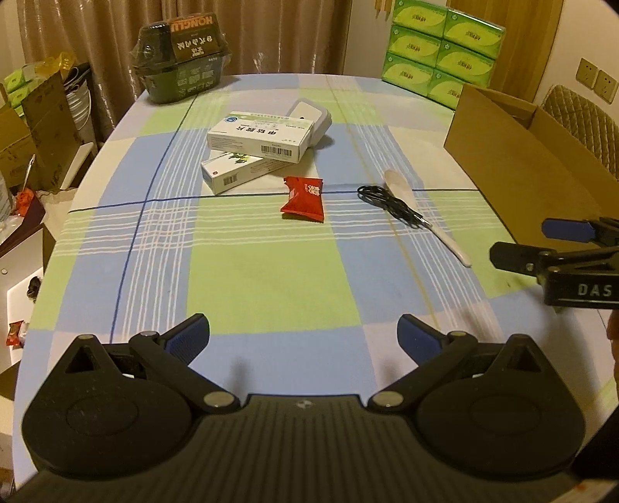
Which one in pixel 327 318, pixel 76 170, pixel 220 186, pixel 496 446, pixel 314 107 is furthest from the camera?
pixel 76 170

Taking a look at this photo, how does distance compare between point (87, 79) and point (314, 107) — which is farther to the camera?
point (87, 79)

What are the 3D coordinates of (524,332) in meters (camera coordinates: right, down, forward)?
(0.232, 0.090, 0.229)

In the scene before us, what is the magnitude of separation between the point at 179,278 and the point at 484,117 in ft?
1.441

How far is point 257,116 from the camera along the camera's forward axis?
1.168ft

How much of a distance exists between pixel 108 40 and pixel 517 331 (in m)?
1.796

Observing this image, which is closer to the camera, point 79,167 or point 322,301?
point 322,301

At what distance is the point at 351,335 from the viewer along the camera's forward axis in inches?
8.99

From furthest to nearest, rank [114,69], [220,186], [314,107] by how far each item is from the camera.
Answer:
[114,69], [314,107], [220,186]

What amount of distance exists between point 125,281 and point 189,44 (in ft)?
1.490

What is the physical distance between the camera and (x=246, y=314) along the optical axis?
9.24 inches

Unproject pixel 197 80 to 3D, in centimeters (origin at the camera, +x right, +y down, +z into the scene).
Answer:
(-21.8, -34.1, 49.4)

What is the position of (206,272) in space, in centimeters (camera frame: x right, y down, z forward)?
(-9.1, 2.4, 25.8)

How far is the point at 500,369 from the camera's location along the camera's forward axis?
0.208ft

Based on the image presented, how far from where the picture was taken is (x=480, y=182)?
1.211 ft

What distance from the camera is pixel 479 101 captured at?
327 mm

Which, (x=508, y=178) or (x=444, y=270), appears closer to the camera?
(x=444, y=270)

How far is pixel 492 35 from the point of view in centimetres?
39.3

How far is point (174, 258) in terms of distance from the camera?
26.5cm

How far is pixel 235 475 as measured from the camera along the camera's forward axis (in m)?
0.038

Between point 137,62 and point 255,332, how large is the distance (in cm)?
53.1

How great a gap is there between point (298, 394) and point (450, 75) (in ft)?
2.280

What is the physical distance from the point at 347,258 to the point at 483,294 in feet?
0.499
